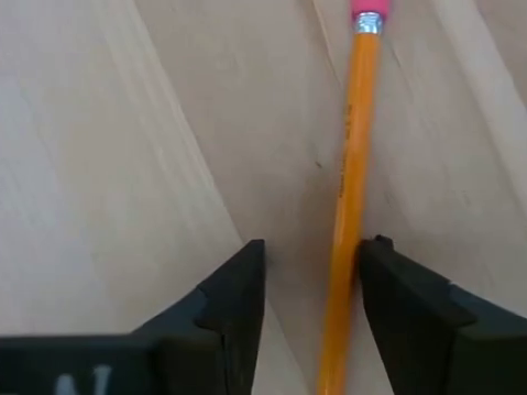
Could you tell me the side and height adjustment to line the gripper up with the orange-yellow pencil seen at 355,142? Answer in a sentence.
Correction is 9 millimetres right and 35 millimetres up.
